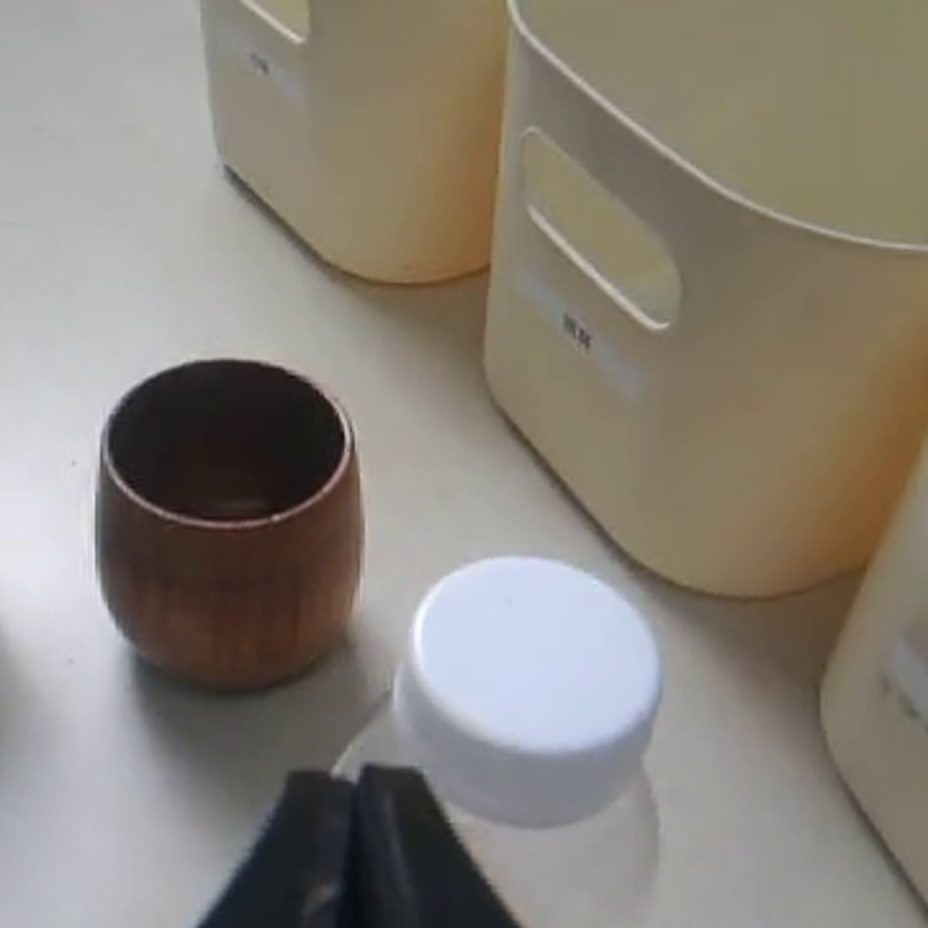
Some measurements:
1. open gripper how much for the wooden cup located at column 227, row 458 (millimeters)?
70mm
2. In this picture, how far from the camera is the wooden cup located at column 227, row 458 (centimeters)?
36.9cm
